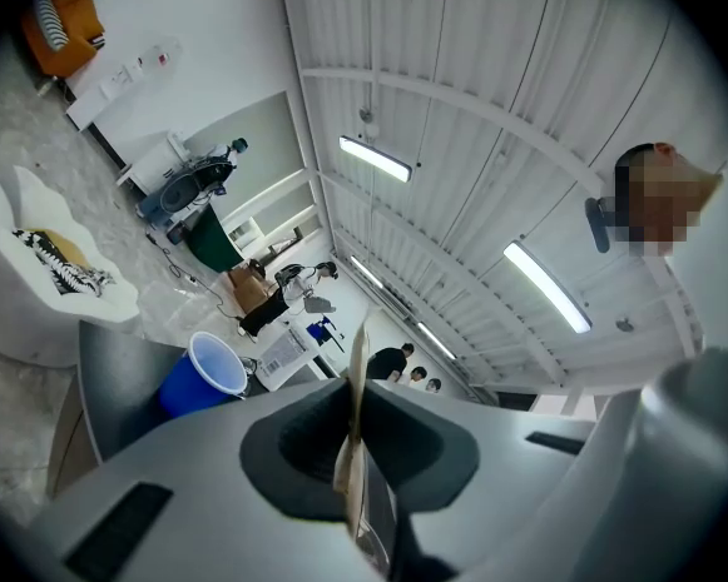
The camera is separated from the spot at column 504, row 259 by 1.95 metres.
The photo places the spot at column 192, row 209 at a depth of 1.80 metres.
From the lens, the spot at column 515, row 332 is about 2.23 metres away.
The depth of the spot at column 505, row 173 is 1.33 metres.
The spot at column 436, row 228 and the spot at column 504, row 259 sit about 0.99 metres from each other.
Depth-wise, the spot at column 501, row 342 exceeds the spot at column 272, row 359 by 2.55 metres.
The distance from the camera to the spot at column 436, row 228 is 2.51 metres.
The actual distance between the spot at column 515, row 332 and the spot at column 272, row 359 is close to 3.00 metres.
